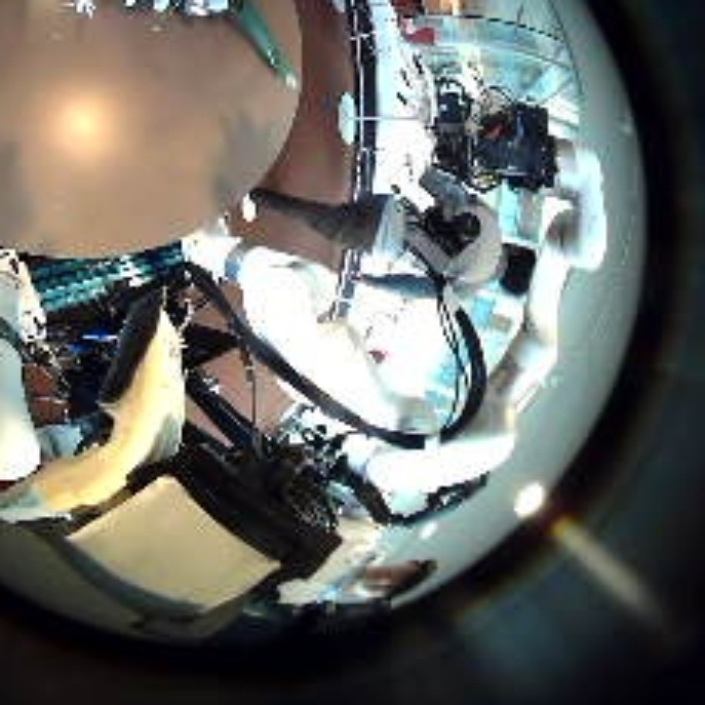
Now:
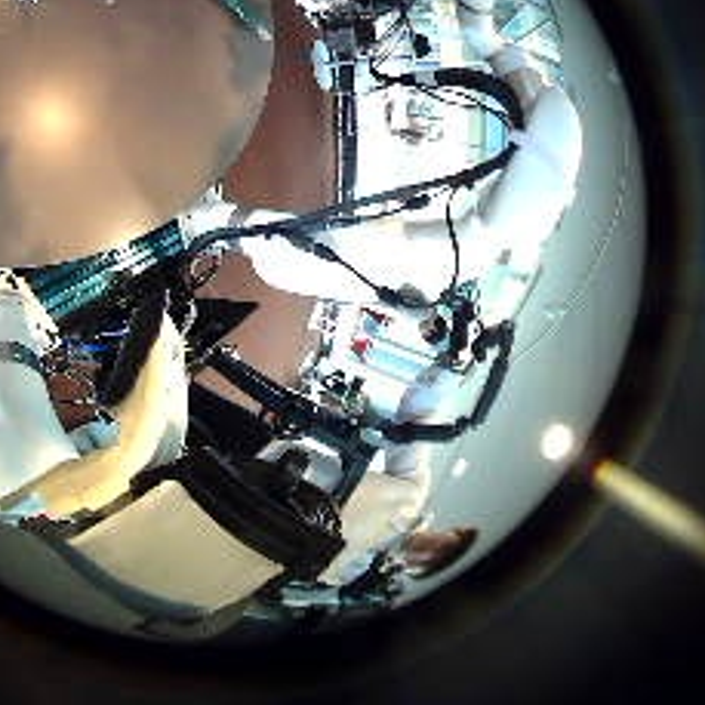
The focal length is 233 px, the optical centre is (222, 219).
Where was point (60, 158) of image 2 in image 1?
[86, 162]
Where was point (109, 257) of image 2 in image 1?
[111, 264]
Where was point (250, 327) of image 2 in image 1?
[233, 365]
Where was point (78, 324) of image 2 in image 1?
[66, 322]
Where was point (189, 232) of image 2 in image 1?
[192, 256]
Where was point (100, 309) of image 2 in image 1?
[90, 312]
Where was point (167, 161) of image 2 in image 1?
[183, 185]
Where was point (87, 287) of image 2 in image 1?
[83, 288]
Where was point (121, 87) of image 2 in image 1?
[154, 110]
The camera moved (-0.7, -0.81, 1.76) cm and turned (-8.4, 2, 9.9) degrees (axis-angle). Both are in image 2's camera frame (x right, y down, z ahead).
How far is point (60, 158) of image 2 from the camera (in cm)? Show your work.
Same point in image 1: (86, 162)
Lens distortion: too large to triangulate
Depth by eye ~ 26.1 cm
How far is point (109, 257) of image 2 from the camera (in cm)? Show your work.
Same point in image 1: (111, 264)
Lens distortion: too large to triangulate
Depth by eye ~ 41.1 cm
